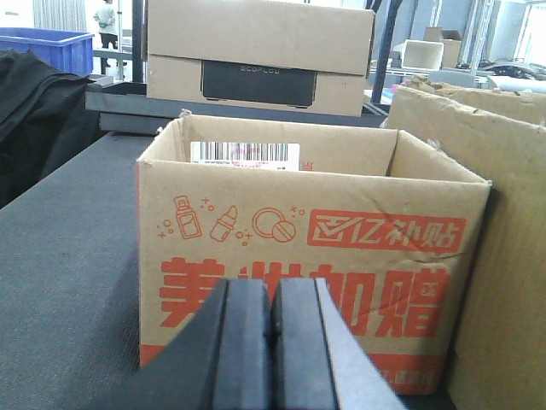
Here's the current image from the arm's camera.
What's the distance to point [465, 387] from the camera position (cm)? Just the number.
26.8
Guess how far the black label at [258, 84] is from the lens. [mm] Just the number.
907
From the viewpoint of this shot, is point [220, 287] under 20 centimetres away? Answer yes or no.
yes
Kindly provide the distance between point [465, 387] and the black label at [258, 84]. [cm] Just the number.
74.0
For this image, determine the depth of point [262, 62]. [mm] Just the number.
894
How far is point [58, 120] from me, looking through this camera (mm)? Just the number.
993
